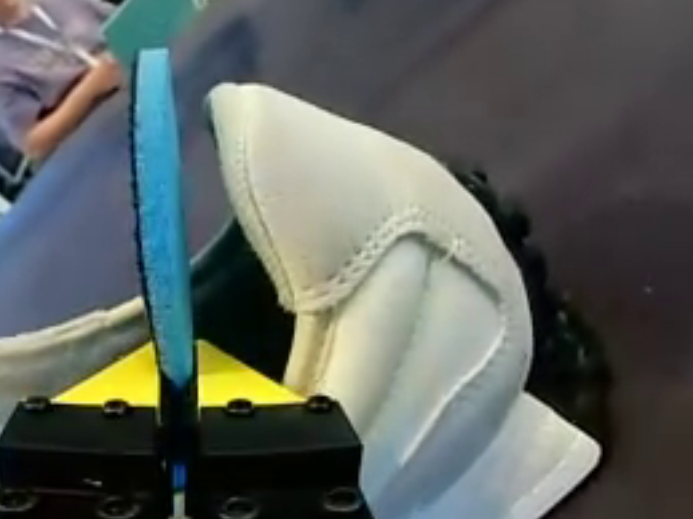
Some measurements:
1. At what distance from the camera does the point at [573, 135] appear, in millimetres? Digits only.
198
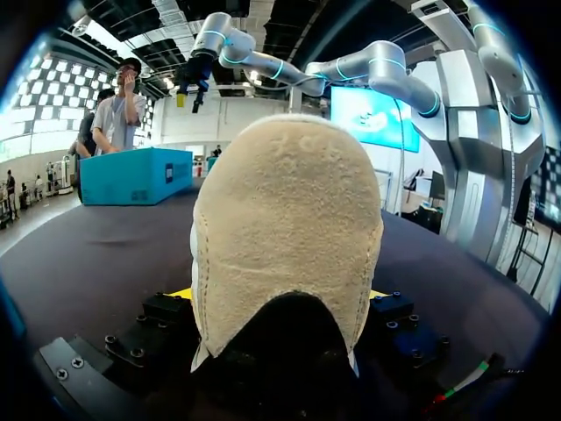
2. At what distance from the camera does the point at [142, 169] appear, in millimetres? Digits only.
342
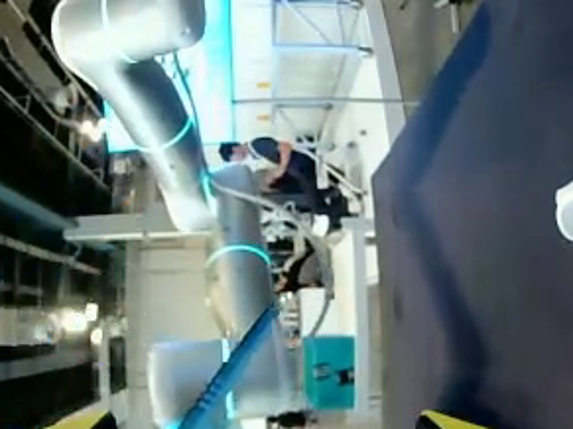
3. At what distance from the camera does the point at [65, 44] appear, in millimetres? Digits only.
420
